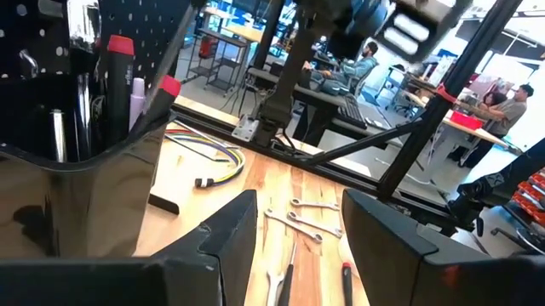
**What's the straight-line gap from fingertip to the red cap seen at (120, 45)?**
14.8 centimeters

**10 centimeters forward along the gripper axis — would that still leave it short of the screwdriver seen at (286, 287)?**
Yes

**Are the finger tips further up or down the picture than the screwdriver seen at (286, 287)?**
Up

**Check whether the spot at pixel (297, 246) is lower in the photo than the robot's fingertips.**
Yes

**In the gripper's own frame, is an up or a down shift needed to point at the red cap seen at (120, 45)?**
Up

